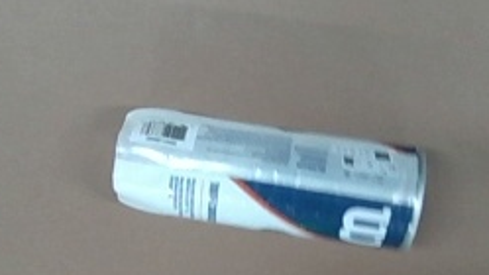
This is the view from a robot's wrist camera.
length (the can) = 8.3 inches
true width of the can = 2.8 inches
